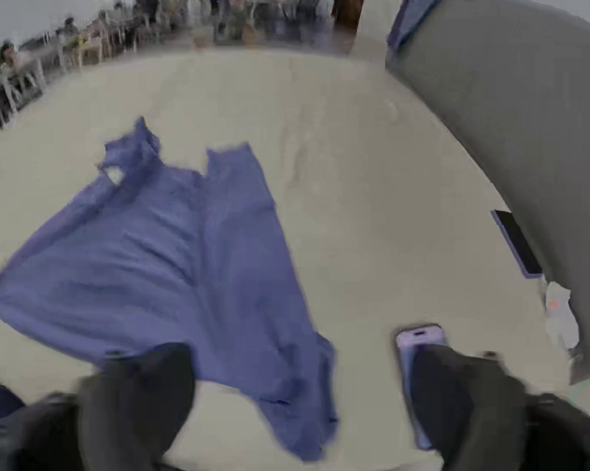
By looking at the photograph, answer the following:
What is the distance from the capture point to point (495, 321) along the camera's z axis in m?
0.290

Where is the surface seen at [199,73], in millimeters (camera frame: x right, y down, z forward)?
(-354, -598, 752)

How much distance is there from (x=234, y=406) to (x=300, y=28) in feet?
16.106

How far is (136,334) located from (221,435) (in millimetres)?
154

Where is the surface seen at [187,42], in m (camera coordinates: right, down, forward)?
(-1.939, -3.462, 3.306)

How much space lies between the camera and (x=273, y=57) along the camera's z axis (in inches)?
37.85

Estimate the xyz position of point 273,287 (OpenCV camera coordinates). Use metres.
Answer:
(-0.027, 0.064, 0.302)

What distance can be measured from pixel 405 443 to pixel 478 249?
0.350m

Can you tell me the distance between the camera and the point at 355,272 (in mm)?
331

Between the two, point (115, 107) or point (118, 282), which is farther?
point (115, 107)

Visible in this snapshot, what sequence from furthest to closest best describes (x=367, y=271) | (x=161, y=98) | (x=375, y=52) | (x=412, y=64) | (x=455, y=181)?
(x=375, y=52), (x=412, y=64), (x=161, y=98), (x=455, y=181), (x=367, y=271)

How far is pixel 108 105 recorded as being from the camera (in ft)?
1.931

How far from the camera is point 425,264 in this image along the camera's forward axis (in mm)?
348

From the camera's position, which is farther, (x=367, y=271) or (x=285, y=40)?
(x=285, y=40)

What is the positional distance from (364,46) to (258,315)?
616.6 centimetres

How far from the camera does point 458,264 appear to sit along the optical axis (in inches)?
13.95

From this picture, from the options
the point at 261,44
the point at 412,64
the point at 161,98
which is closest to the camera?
the point at 161,98

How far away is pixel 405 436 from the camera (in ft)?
0.661

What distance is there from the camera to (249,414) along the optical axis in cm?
21.5

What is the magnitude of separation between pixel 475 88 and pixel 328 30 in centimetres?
564.9

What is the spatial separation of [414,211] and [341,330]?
26.5 centimetres

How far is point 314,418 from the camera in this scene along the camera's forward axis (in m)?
0.203
